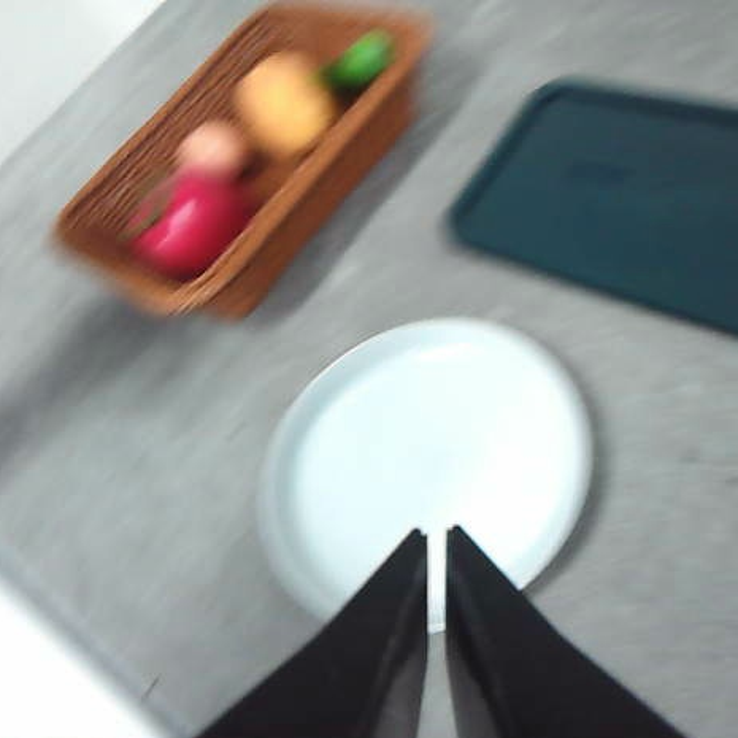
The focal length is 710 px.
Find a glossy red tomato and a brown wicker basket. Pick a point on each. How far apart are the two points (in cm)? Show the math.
Glossy red tomato: pixel (186, 222), depth ≈ 49.7 cm
Brown wicker basket: pixel (302, 191), depth ≈ 47.5 cm
Difference in the image plane ≈ 8.6 cm
Depth difference = 49.7 - 47.5 = 2.2 cm
Total distance = sqrt(difference in the image plane^2 + depth difference^2) = sqrt(8.6^2 + 2.2^2) = 8.9 cm
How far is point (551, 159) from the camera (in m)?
0.495
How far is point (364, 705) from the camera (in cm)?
7.2
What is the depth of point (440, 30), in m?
0.621
